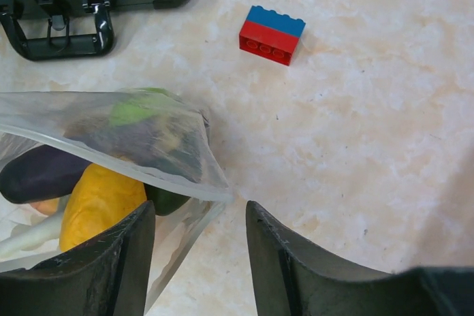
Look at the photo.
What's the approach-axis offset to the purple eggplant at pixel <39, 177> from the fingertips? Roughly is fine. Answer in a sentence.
Along the tool axis, the purple eggplant at pixel <39, 177> sits beyond the tool tip by 0.07 m.
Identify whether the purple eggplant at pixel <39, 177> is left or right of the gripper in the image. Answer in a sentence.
Relative to the gripper, the purple eggplant at pixel <39, 177> is on the left.
